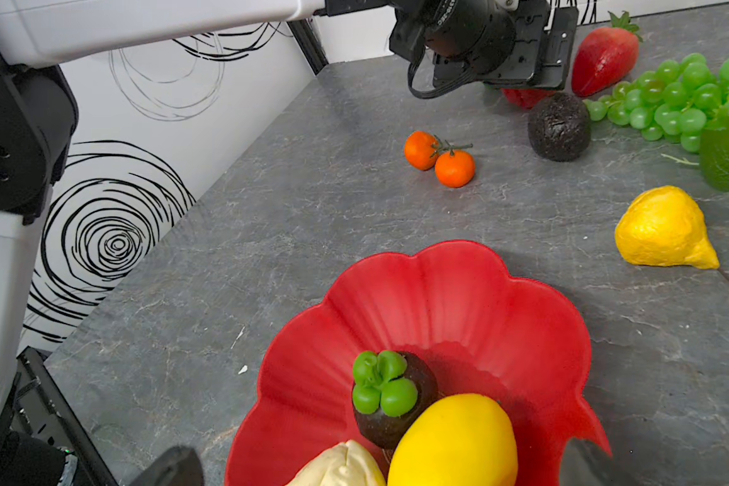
Looking at this photo, which direction (right or left) should the gripper shift to line up with the red scalloped fruit bowl at (500, 338)?
Options: left | right
right
right or left: to end up in the horizontal centre of the frame, which way does the avocado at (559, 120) move?
Options: right | left
left
To avoid a collision with the yellow fruit at (454, 469), should the gripper sidestep left or right?
Options: left | right
left
Depth relative to the camera, the yellow fruit at (454, 469) vs the avocado: closer or farther?
Options: farther | closer
closer
To drag the avocado across to the red scalloped fruit bowl at (500, 338), does it go up or down in the image?
Options: down | up
down
